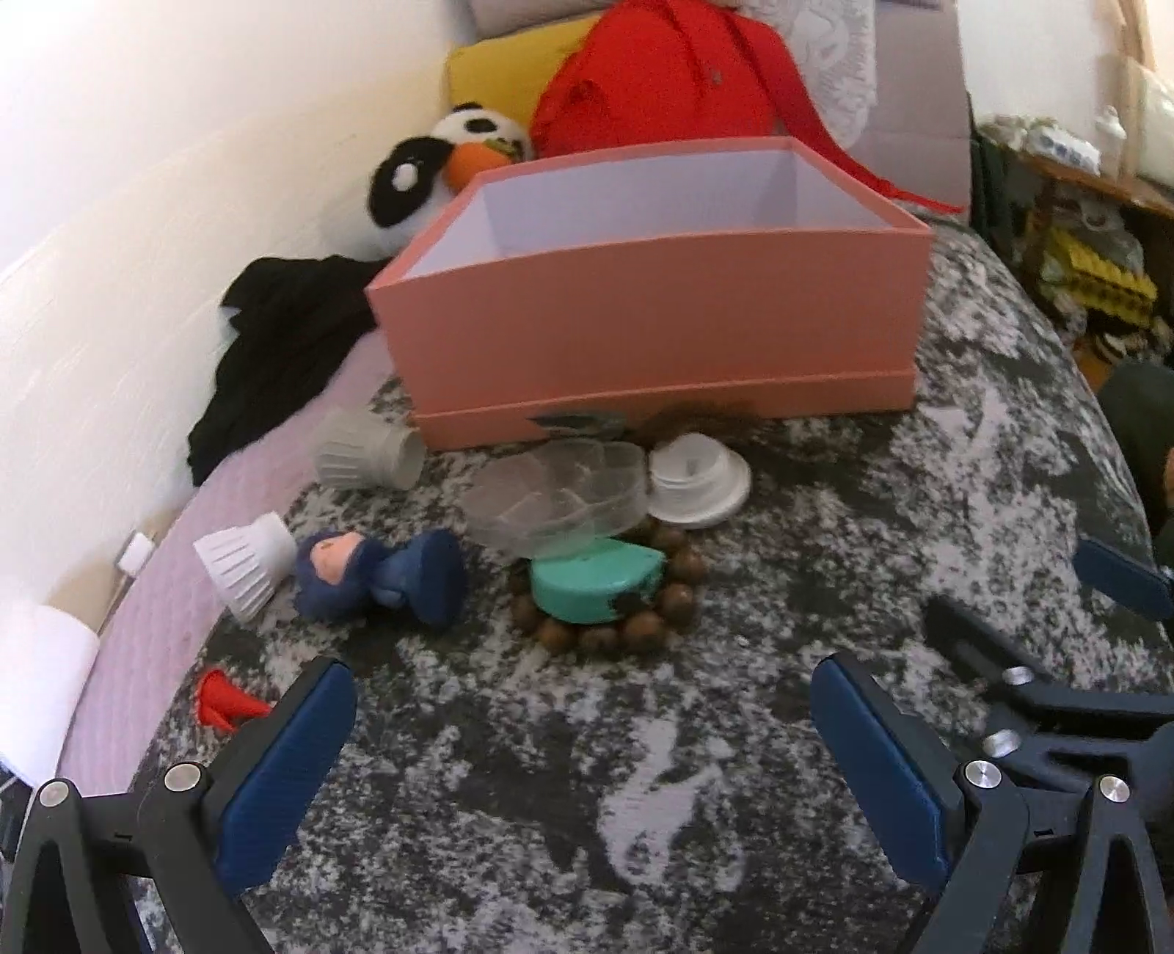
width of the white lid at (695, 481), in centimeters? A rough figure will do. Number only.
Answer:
6
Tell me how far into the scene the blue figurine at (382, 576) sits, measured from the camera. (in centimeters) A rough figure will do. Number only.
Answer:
25
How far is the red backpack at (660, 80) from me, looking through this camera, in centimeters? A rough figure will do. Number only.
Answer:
54
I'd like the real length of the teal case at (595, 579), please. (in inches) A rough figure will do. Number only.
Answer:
3
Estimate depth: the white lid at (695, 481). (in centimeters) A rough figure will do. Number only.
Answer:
27
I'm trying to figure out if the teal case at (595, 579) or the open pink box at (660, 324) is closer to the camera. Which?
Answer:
teal case
